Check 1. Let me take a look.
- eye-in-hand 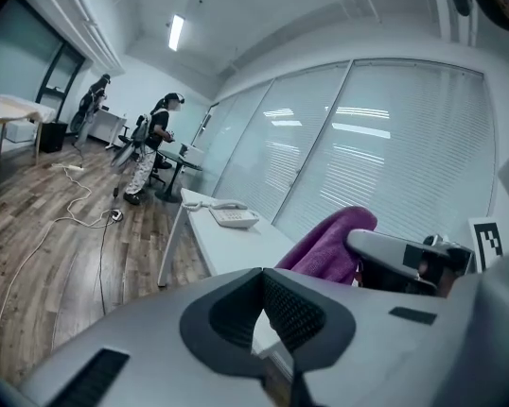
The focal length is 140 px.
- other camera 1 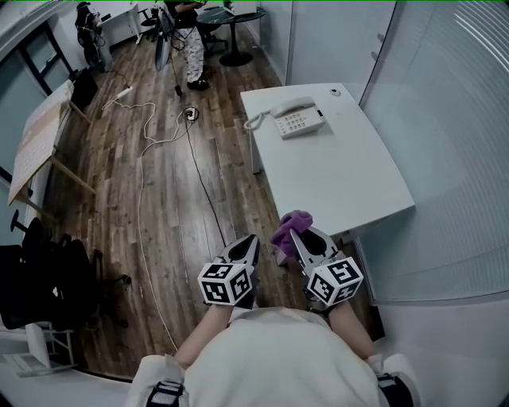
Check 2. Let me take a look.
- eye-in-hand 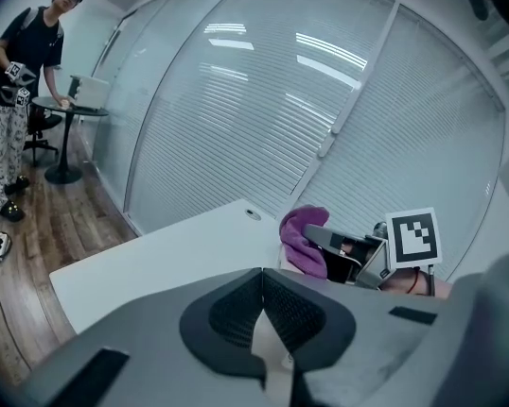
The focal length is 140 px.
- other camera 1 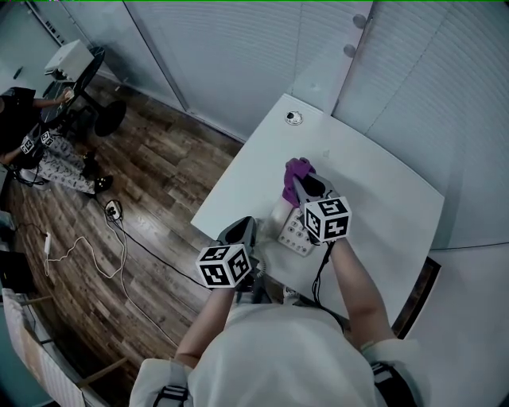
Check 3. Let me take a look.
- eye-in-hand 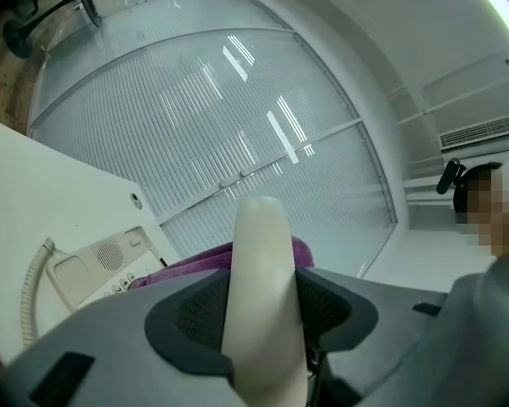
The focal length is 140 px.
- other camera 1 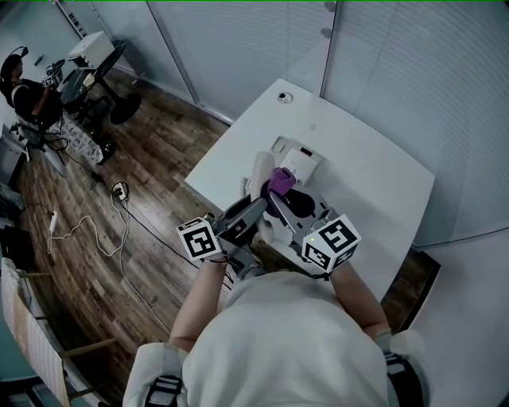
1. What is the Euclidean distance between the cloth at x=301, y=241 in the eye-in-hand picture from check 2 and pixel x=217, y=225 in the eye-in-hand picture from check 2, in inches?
Looks like 8.5in.
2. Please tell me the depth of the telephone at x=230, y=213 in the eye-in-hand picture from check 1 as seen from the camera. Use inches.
26.2in from the camera.
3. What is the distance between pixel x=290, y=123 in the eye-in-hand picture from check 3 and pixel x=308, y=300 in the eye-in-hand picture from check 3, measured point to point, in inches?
Just about 35.0in.
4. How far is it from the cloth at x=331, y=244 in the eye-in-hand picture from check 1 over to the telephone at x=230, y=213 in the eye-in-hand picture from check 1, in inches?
That's roughly 22.1in.
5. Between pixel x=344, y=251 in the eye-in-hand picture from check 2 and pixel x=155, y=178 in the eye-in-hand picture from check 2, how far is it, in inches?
Looks like 40.5in.
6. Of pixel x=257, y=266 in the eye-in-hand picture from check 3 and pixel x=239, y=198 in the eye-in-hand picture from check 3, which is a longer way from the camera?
Probably pixel x=239, y=198 in the eye-in-hand picture from check 3.
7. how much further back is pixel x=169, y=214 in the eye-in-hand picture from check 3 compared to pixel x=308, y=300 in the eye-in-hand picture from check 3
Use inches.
Close to 18.9in.
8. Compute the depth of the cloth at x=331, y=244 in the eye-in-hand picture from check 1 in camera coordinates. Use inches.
It's 5.5in away.
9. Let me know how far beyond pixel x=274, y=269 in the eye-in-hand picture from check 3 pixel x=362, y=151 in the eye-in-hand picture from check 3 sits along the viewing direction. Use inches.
Roughly 35.1in farther from the camera.
